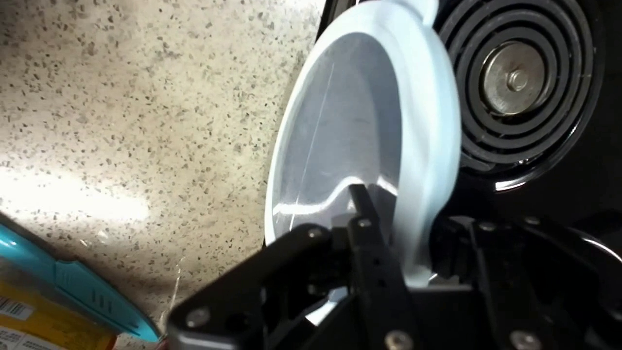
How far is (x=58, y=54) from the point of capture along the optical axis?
0.25 meters

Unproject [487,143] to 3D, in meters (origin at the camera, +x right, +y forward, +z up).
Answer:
(0.140, 0.287, 0.026)

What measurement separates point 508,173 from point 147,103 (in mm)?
301

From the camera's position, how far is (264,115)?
0.964ft

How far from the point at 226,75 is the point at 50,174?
15.2cm

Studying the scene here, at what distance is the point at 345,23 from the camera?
0.20 meters

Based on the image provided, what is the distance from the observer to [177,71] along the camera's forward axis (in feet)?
0.89

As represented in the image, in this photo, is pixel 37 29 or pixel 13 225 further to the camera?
pixel 13 225

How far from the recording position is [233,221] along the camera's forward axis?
0.31 m

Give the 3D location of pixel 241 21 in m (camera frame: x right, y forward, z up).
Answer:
(-0.055, 0.274, 0.119)

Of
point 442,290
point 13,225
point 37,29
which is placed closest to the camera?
point 442,290

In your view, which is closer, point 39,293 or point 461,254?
point 461,254

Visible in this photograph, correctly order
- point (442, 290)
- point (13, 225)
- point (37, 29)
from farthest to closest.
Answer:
point (13, 225) → point (37, 29) → point (442, 290)

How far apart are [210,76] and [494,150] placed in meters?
0.24

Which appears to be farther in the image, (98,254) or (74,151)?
(98,254)

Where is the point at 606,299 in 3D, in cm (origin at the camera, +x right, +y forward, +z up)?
(7.4, 9.1, -3.1)

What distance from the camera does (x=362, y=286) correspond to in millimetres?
89

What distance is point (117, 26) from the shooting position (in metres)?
0.26

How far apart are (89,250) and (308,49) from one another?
0.789 ft

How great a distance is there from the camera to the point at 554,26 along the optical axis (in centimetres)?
27.1

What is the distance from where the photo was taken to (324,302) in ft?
0.41

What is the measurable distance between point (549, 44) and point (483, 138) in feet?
0.28

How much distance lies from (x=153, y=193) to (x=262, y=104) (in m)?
0.11
